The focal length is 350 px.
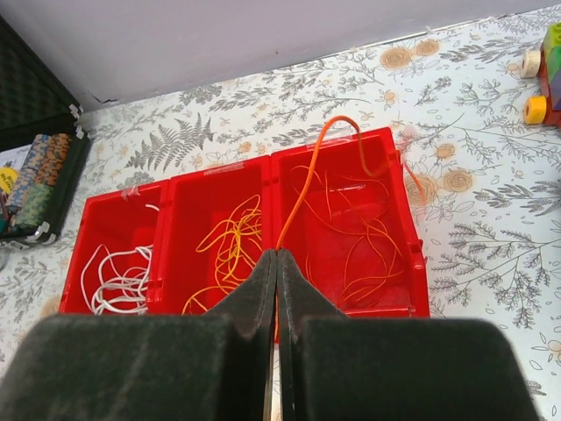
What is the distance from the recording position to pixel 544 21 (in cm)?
40.6

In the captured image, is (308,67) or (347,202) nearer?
(347,202)

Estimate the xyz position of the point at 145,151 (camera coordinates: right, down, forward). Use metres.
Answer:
(-0.215, -0.100, 0.544)

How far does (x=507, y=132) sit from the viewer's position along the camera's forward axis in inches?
14.31

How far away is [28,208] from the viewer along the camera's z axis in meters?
0.505

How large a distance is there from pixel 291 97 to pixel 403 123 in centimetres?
16.4

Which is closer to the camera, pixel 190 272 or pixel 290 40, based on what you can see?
pixel 190 272

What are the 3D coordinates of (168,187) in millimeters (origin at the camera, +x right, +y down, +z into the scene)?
(-124, -30, 381)

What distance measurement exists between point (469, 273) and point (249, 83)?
40.2 cm

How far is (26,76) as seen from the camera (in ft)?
1.738

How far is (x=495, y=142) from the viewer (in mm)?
363

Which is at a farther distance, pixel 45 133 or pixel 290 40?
pixel 45 133

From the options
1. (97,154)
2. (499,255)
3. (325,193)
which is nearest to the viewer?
(499,255)

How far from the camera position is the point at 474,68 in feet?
1.346

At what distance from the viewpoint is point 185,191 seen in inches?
15.23

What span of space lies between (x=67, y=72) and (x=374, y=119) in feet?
1.703

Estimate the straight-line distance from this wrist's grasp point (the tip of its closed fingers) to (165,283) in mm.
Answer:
217

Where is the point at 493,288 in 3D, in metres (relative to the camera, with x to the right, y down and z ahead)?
(0.192, 0.066, 0.306)

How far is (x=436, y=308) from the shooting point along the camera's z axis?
31.5 centimetres

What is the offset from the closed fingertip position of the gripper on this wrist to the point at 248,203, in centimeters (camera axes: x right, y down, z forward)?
(-3.8, -3.3, 26.8)

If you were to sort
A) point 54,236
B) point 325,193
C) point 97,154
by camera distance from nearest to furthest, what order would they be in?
1. point 325,193
2. point 54,236
3. point 97,154

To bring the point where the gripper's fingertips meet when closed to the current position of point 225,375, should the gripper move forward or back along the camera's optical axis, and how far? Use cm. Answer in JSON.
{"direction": "back", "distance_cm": 11.1}

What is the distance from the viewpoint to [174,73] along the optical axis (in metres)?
0.568

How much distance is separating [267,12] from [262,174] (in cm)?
26.5

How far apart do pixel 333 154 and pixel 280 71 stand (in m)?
0.241

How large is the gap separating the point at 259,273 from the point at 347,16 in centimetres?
46.6

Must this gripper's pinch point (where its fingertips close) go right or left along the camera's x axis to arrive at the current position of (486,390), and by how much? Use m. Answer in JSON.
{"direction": "right", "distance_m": 0.020}
